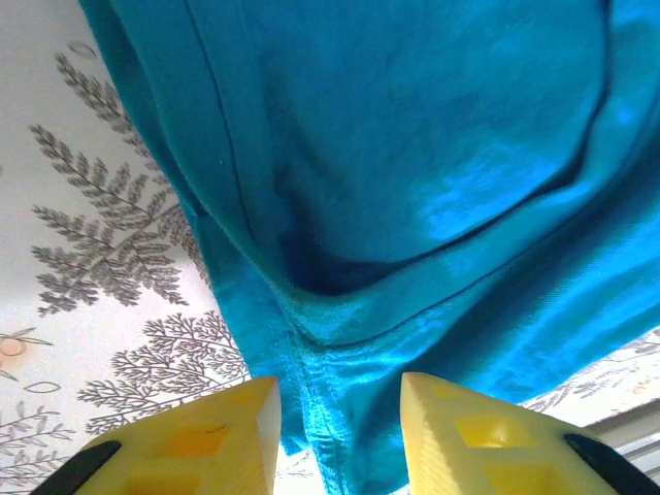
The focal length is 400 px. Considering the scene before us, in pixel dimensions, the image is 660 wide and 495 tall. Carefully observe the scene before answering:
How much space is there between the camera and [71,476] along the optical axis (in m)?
0.056

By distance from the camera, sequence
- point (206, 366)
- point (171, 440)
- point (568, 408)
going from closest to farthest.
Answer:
point (171, 440) → point (206, 366) → point (568, 408)

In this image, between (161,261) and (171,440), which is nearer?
(171,440)

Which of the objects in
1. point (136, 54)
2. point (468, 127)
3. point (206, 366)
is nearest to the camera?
point (136, 54)

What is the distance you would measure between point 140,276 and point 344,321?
6.2cm

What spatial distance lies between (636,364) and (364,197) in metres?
0.185

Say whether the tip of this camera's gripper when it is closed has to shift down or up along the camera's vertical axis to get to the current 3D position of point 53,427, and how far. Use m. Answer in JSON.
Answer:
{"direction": "down", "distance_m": 0.026}

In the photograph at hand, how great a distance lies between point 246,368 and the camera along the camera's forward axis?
14.4 centimetres

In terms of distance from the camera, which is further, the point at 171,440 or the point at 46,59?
the point at 46,59

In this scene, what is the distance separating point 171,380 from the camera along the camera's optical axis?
138 mm

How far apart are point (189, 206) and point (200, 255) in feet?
0.058

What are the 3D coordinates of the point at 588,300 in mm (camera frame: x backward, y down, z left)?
(-140, 18, -89)

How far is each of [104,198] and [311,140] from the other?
5.8 centimetres

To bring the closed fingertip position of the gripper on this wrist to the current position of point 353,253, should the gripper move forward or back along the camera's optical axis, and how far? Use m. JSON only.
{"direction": "forward", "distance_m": 0.028}

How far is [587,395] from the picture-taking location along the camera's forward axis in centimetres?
20.3

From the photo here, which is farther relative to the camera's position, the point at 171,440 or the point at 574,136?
the point at 574,136

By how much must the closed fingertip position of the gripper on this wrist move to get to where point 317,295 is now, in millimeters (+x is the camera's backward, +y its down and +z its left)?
(-24, -20, 7)

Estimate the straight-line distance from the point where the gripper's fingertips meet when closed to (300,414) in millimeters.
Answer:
58

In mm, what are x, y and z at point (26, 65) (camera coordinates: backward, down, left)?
(-92, -42, 71)

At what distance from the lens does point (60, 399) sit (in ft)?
0.429

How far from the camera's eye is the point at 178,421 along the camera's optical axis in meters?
0.072

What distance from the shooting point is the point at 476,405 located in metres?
0.073

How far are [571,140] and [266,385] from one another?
0.112 m

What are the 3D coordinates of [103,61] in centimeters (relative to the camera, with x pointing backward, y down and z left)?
(-9.4, -4.4, 5.5)

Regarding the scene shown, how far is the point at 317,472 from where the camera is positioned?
0.579ft

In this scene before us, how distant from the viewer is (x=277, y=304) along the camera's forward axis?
0.402 feet

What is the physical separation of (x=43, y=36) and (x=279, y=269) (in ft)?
0.257
